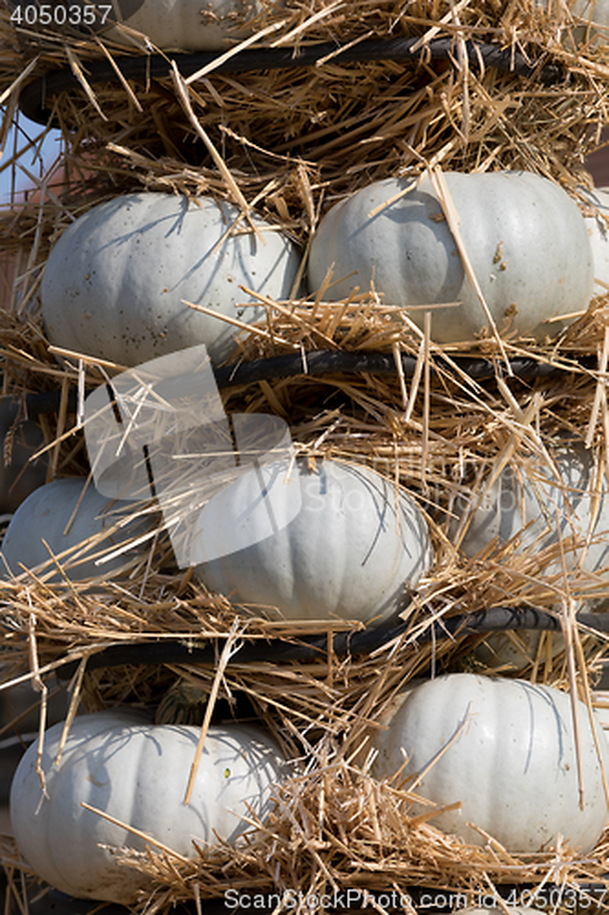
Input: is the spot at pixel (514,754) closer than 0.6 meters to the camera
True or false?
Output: False.
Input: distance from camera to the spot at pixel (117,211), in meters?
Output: 1.234 meters.
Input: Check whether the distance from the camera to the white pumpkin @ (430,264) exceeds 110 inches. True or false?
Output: False.
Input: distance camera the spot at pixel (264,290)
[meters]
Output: 1.219 meters.
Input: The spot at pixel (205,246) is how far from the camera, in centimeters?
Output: 120.4 centimeters.
